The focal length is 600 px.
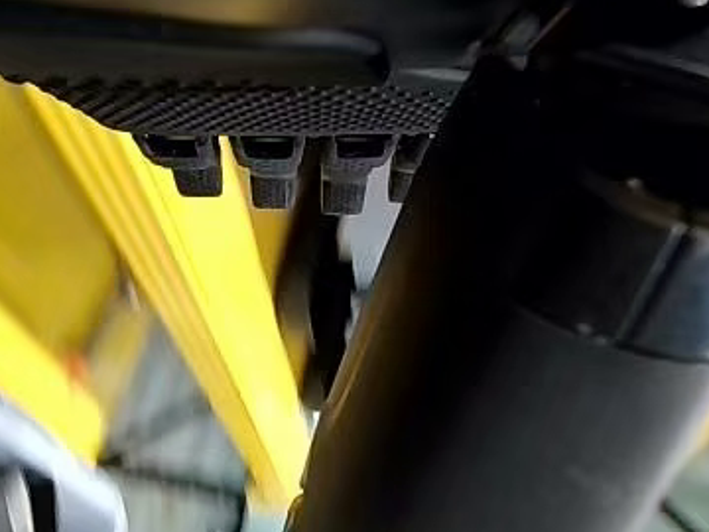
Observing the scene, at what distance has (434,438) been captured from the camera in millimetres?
69

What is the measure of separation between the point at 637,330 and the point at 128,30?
0.06 meters

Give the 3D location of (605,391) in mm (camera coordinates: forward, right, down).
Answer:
(61, 24, 12)

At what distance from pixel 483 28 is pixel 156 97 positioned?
0.168ft

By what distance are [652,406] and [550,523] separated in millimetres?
19

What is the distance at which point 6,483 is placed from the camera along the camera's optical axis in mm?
453

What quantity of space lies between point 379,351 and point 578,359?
0.075ft

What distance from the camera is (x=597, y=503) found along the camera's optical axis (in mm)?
68

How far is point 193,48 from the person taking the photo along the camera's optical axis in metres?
0.06

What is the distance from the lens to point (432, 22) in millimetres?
55

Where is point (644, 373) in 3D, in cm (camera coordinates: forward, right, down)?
(5.9, 2.8, 1.0)

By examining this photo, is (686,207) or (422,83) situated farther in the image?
(422,83)

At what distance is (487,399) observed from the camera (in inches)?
2.53

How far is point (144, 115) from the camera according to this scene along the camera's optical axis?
9.4 centimetres

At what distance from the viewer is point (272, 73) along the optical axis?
65mm

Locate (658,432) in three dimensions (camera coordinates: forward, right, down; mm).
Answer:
(63, 30, 17)

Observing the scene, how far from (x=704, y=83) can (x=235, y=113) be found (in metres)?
0.06

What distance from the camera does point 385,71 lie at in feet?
0.20
